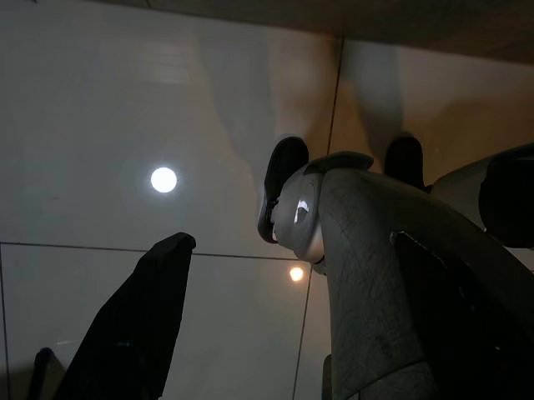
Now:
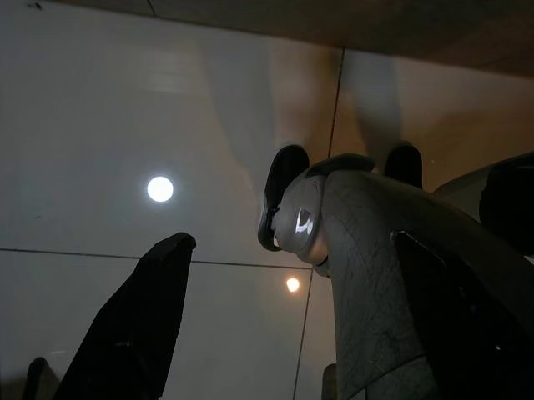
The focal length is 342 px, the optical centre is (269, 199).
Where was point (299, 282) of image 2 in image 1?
[302, 271]
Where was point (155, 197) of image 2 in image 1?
[159, 188]
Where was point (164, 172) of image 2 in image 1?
[166, 165]
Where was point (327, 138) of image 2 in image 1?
[327, 130]
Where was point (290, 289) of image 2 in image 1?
[293, 279]
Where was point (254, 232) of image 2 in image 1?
[254, 224]
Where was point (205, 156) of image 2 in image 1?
[205, 148]
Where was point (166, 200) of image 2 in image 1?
[170, 191]
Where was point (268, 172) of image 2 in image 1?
[268, 164]
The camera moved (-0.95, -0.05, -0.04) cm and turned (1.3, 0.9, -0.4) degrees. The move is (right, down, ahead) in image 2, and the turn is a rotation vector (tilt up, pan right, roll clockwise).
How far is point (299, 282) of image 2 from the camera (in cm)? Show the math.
Match in image 1: (302, 271)
Lens distortion: small
With the camera's turn undone = (302, 271) rotated by (-1.3, -0.9, 0.4) degrees = (296, 279)
Parallax in x = 296 - 299 = -3 px, too small to triangulate
Estimated depth ≈ 66.0 cm
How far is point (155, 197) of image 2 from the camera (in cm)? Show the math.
Match in image 1: (159, 188)
Lens distortion: small
With the camera's turn undone = (159, 188) rotated by (-1.3, -0.9, 0.4) degrees = (153, 195)
Parallax in x = 153 - 155 = -2 px, too small to triangulate
Estimated depth ≈ 59.1 cm
